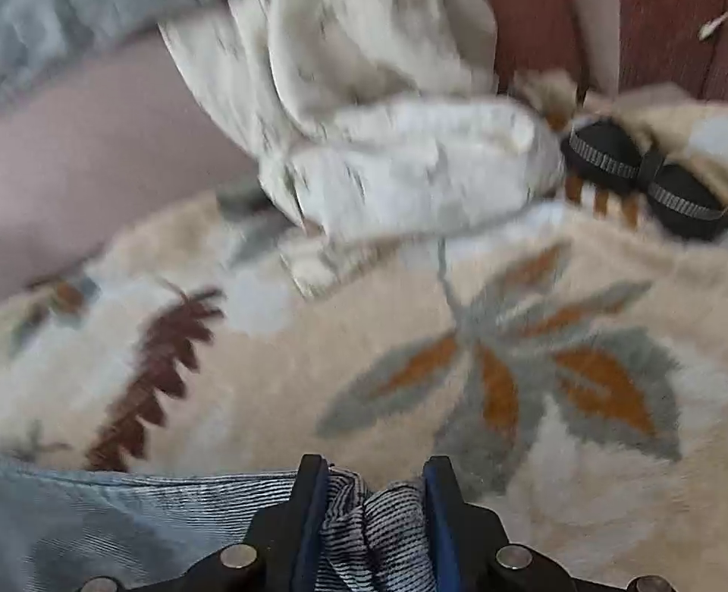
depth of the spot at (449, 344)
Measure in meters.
Seen from the camera, the spot at (449, 344) lies at a depth of 0.217 m.
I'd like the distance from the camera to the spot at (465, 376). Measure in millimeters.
Seen from the camera, the spot at (465, 376) lies at a depth of 204 mm.
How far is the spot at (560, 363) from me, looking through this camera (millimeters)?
In camera coordinates, the spot at (560, 363) has a depth of 192 mm.
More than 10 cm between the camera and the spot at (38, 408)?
Yes
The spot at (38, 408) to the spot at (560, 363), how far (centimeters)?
distance from the spot at (38, 408) to the spot at (560, 363) is roughly 33.9 cm
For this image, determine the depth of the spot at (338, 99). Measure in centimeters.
The spot at (338, 99) appears at a camera distance of 28.1 cm.
